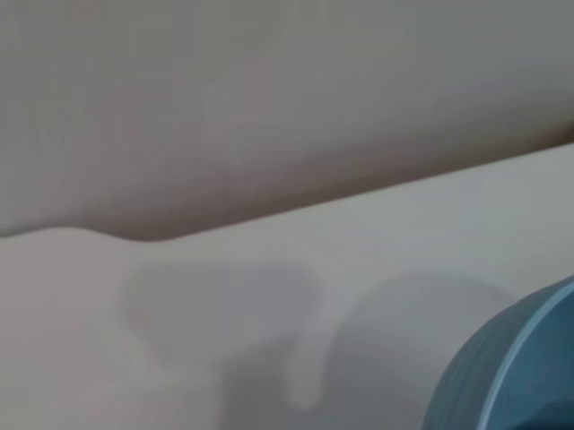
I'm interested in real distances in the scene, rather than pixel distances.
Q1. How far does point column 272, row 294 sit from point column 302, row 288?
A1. 0.7 inches

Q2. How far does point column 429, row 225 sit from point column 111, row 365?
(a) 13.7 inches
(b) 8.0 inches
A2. b

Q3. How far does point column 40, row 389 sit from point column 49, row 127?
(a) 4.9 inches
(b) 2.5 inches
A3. a

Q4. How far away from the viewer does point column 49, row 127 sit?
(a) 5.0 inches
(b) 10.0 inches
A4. b

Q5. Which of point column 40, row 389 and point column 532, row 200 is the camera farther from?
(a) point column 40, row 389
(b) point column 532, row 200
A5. b

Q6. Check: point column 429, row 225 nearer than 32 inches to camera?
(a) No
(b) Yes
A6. b

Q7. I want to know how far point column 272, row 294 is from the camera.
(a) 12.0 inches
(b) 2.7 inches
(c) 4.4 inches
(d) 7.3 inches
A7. a

